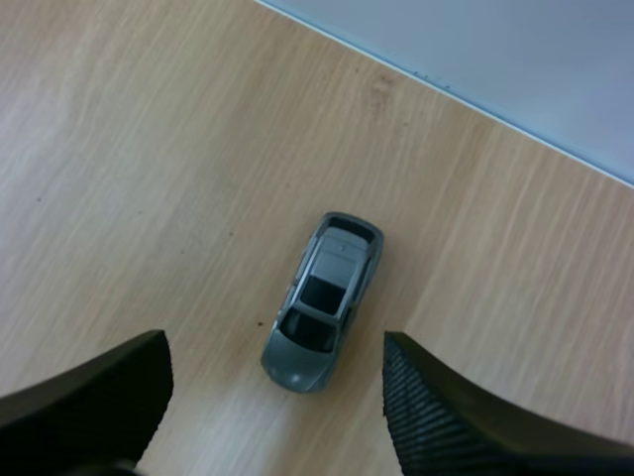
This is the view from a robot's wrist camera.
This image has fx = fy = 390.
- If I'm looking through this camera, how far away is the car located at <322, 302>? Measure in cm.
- 13.1 cm.
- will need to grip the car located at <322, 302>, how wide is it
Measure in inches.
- 1.0 in.
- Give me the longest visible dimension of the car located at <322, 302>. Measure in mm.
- 67 mm.
